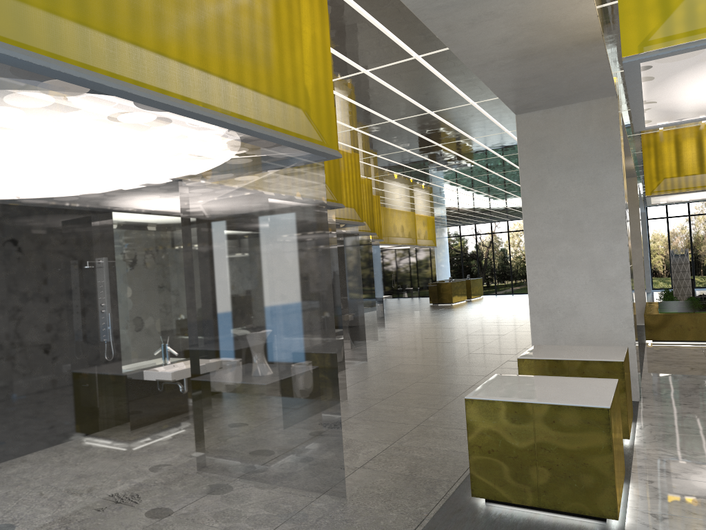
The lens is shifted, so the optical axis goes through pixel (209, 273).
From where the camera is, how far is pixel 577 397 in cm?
590

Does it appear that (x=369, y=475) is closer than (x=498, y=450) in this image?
No

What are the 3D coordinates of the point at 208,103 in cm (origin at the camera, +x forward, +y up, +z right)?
(478, 138, -1)

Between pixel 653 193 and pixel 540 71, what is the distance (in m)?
10.6

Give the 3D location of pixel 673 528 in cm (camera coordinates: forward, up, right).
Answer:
(543, -235, 428)

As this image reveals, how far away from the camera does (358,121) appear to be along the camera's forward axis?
43.2ft

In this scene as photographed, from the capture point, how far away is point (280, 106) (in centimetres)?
574

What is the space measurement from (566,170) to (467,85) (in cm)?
236

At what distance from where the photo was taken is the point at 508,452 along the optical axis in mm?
6003

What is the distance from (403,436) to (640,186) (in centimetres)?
2443

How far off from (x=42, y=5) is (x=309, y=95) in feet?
11.3

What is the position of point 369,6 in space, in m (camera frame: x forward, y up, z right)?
(7.47, 3.39, 2.03)

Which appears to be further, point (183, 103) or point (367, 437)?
point (367, 437)

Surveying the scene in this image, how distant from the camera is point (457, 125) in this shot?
14.1 metres

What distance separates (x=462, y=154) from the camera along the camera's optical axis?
17.8 m

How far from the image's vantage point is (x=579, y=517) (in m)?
5.74

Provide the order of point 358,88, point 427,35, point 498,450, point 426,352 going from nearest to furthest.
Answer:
1. point 498,450
2. point 427,35
3. point 358,88
4. point 426,352

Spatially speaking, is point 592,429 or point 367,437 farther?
point 367,437

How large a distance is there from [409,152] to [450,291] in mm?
24932

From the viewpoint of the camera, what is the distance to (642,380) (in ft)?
39.1

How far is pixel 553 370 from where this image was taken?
8.35 meters

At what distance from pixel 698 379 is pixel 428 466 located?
8.12 m

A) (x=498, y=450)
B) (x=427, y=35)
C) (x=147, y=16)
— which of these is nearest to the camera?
(x=147, y=16)
